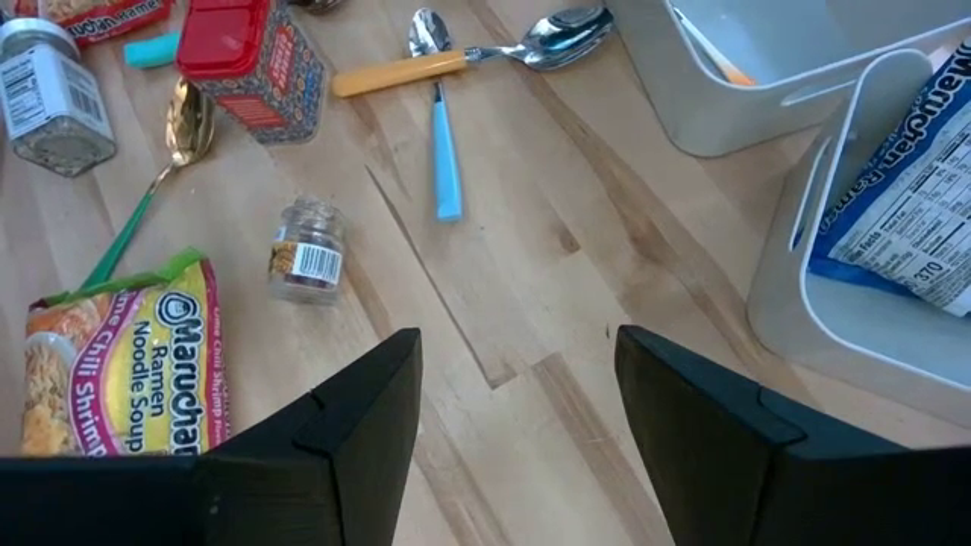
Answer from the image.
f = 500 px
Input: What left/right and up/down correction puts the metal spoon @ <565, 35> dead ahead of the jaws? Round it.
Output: 4 centimetres right, 9 centimetres up
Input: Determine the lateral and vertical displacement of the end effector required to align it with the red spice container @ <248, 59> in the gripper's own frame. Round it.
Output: 14 centimetres left, 7 centimetres up
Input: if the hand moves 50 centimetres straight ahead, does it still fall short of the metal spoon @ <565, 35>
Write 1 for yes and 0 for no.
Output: 0
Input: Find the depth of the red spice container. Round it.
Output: approximately 27 centimetres
